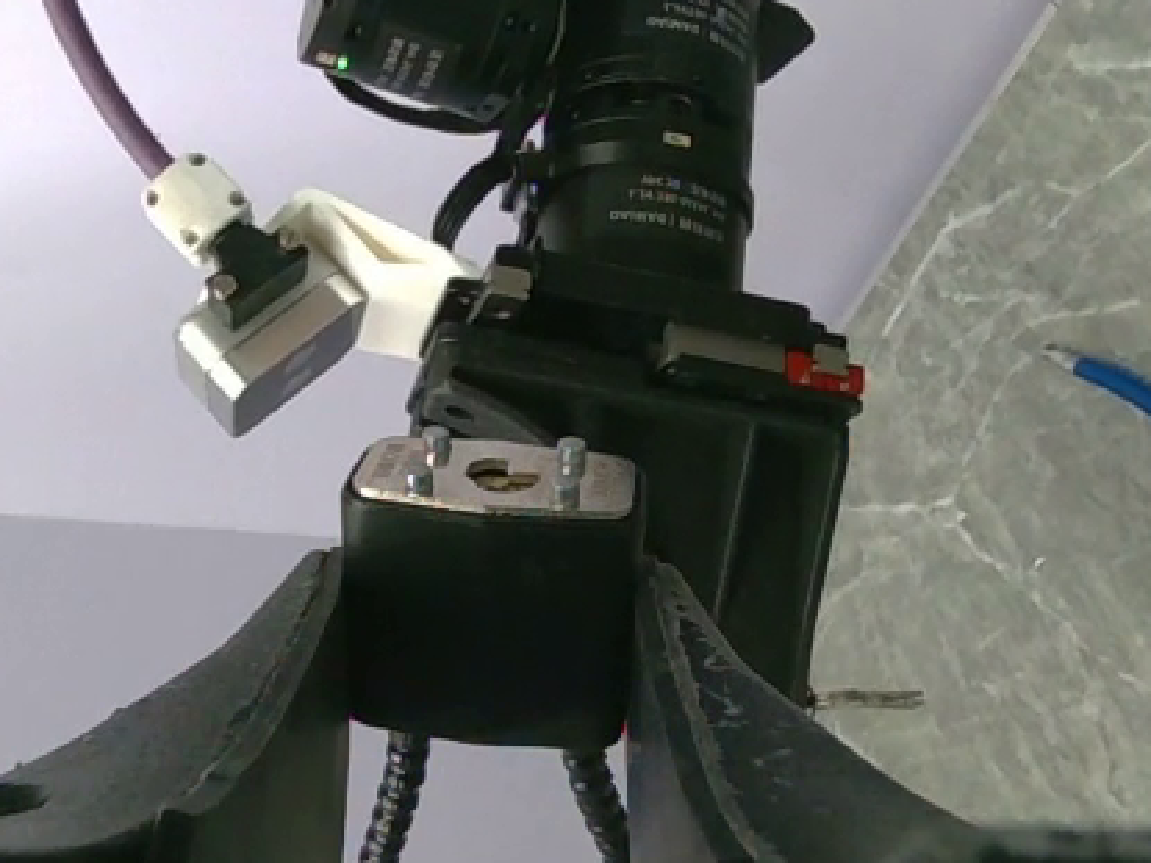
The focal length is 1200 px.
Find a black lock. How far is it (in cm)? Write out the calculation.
Pixel: (489, 525)
Opposite edges: (475, 740), (499, 442)
Size in pixels = √((499 − 475)² + (740 − 442)²) = 299 px
Actual size ≈ 3.5 cm
Distance = focal length × actual size ÷ size in pixels = 1200 × 3.5 ÷ 299 = 14.0 cm
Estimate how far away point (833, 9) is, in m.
0.745
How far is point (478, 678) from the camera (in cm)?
13.6
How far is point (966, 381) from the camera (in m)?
0.762
